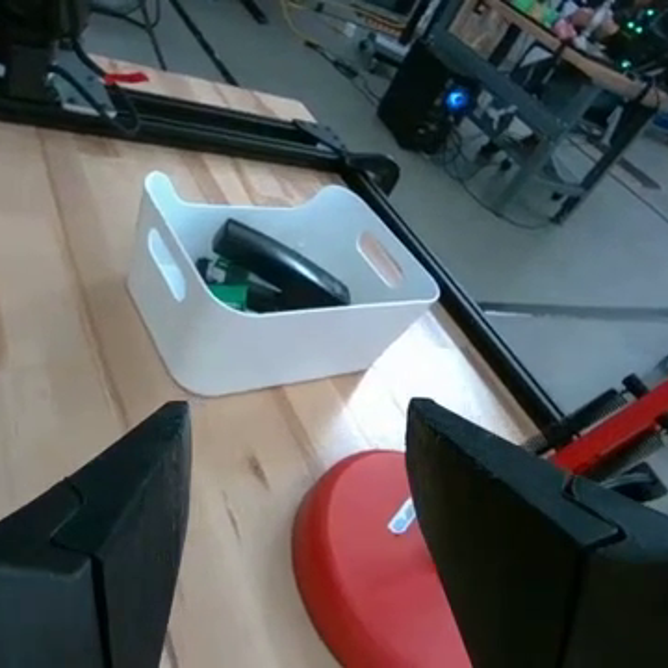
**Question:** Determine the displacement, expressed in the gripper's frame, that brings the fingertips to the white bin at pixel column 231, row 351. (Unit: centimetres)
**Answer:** Move the gripper 2.5 centimeters to the left, 8.2 centimeters down and 23.5 centimeters forward.

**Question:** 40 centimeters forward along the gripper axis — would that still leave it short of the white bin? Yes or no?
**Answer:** No.

